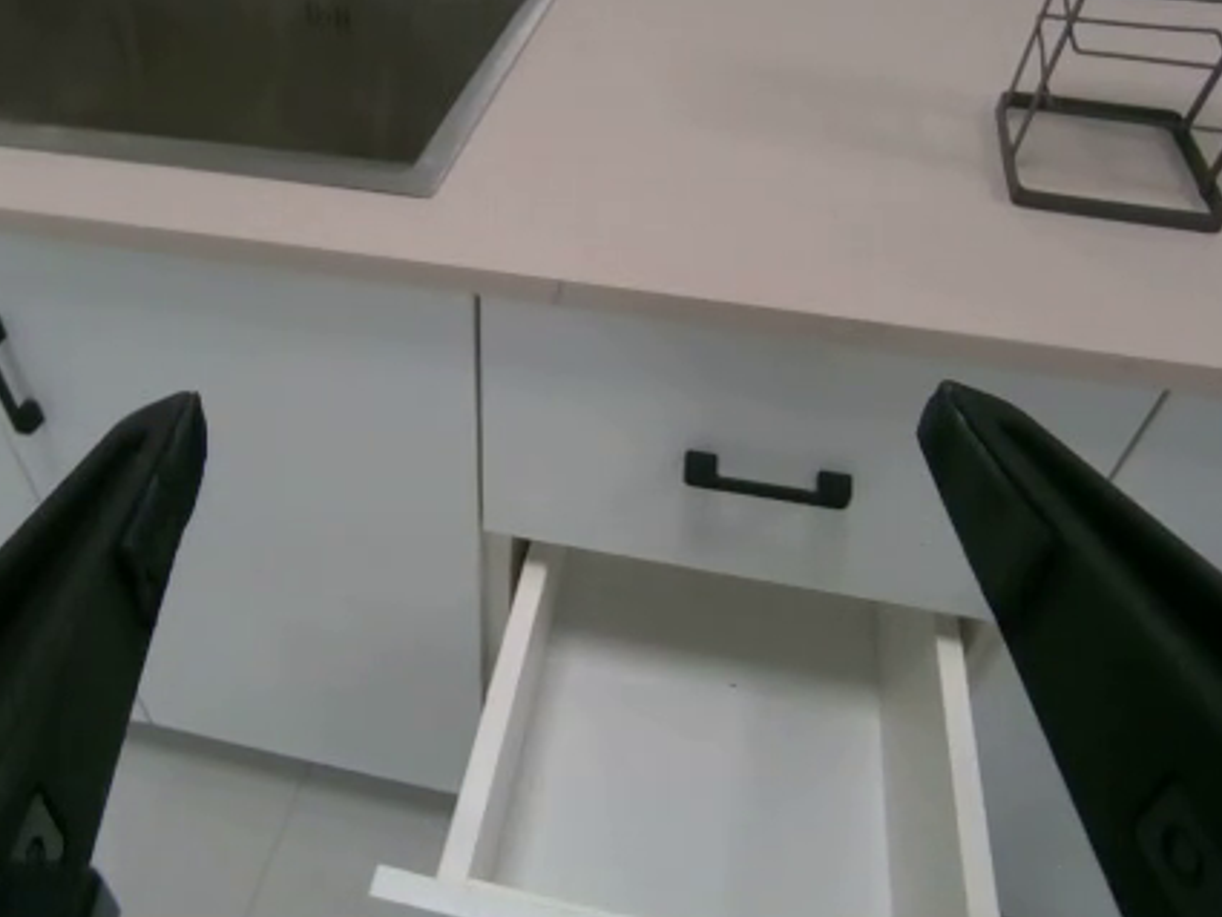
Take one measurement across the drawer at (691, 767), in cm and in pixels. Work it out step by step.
Actual span ≈ 32.6 cm
Edge pixels: (478, 730), (982, 818)
Span in the image = √((982 - 478)² + (818 - 730)²) = 512 px
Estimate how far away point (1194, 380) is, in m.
0.470
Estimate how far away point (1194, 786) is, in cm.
8.1
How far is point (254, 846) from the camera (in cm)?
103.2
